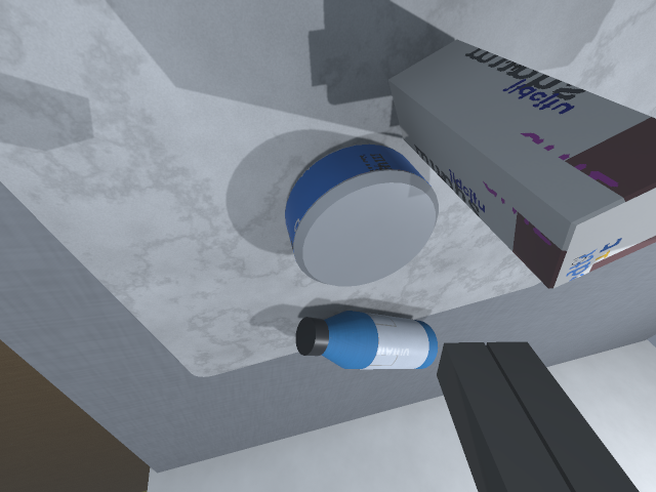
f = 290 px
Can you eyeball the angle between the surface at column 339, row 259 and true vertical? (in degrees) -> 90
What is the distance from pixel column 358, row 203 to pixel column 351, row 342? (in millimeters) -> 141
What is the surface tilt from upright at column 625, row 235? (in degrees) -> 90
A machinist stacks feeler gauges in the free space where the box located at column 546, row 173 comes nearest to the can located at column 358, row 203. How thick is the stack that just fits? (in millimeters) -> 6
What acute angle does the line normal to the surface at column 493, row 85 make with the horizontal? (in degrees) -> 0
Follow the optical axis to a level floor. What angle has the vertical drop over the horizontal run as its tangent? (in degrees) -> 42
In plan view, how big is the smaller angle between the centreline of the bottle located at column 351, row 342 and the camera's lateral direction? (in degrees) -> 34
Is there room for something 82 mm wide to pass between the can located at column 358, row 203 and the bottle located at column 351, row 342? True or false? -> False.
